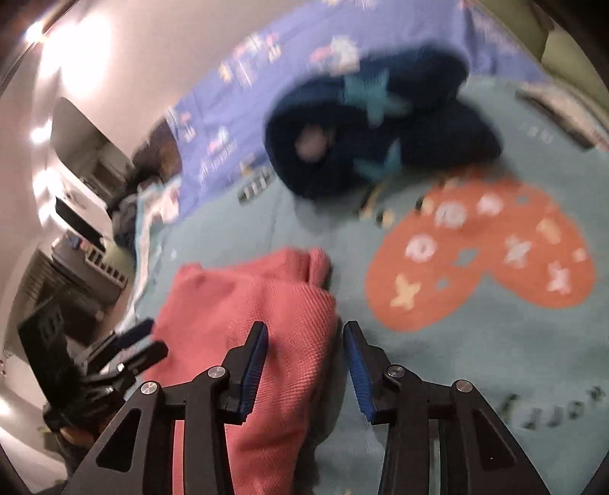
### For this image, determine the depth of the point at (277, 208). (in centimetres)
Close to 23.7cm.

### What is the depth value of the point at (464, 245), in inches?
It's about 4.2in away.

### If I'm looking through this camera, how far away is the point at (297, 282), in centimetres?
Approximately 13.5cm.

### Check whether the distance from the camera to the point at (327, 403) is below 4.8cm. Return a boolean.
false

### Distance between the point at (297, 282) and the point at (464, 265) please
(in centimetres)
I'd say 9.3cm.

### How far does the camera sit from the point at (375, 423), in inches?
Approximately 2.4in.

